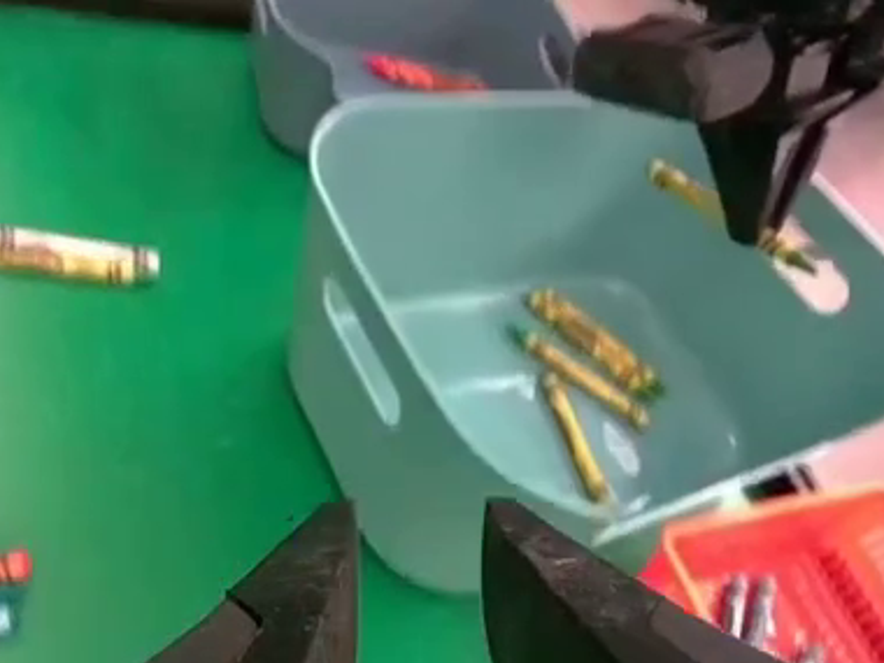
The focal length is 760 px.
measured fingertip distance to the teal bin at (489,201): 30 cm.
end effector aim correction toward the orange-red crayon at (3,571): Left: 14 cm; down: 9 cm.
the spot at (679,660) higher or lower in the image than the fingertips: Lower.
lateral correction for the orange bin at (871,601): Right: 24 cm.
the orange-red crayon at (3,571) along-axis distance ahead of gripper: 14 cm.
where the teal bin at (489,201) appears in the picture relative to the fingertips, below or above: Above.
